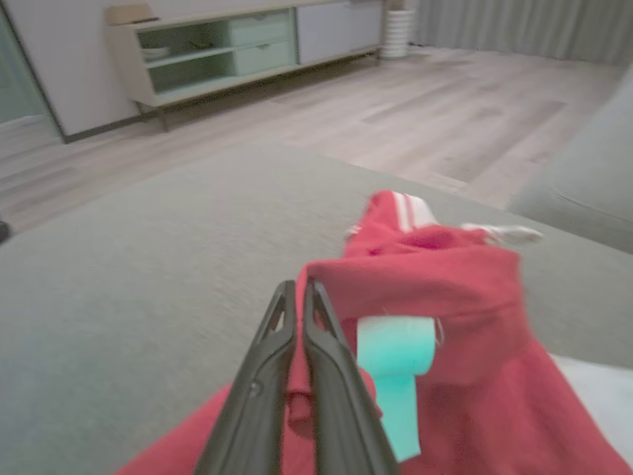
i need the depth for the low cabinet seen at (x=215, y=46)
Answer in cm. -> 193.8 cm
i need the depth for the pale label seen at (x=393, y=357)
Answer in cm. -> 11.3 cm
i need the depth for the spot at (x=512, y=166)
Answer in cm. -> 125.8 cm
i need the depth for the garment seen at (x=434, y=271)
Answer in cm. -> 12.0 cm
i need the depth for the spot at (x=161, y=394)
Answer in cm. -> 19.4 cm
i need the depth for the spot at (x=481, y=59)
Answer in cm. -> 288.7 cm
